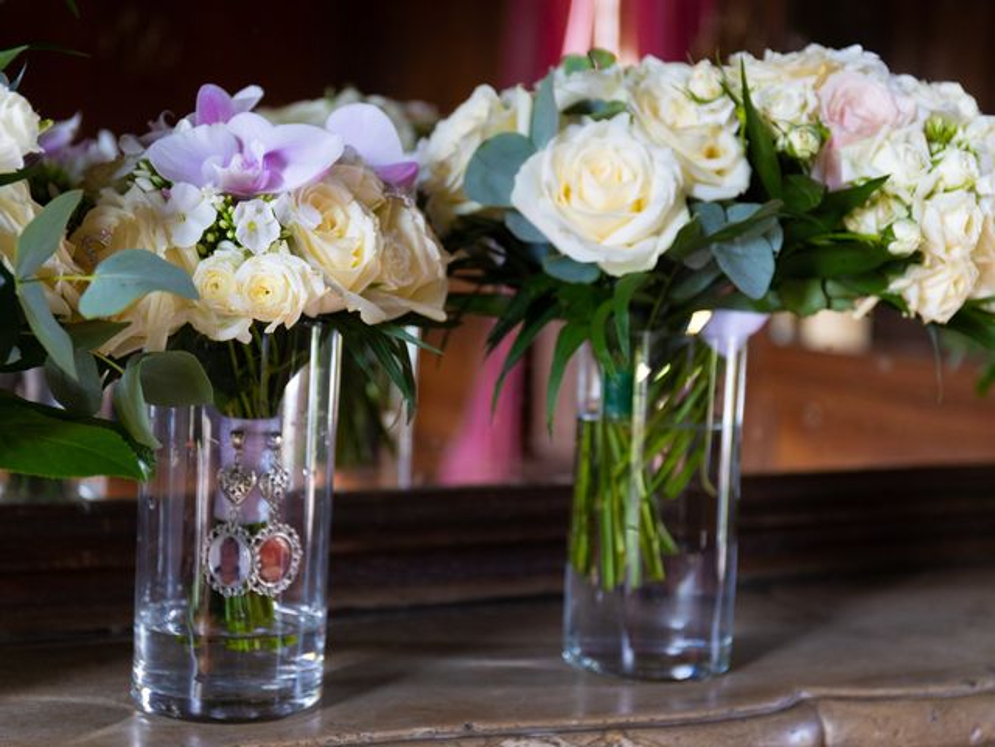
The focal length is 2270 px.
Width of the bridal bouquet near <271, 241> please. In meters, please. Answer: 0.175 meters
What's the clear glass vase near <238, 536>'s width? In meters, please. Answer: 0.096 meters
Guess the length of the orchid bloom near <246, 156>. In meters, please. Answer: 0.094 meters
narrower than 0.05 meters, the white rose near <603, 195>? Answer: no
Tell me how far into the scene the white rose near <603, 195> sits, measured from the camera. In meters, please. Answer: 1.180 meters
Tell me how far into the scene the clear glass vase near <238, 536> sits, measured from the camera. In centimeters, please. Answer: 114.6 centimeters
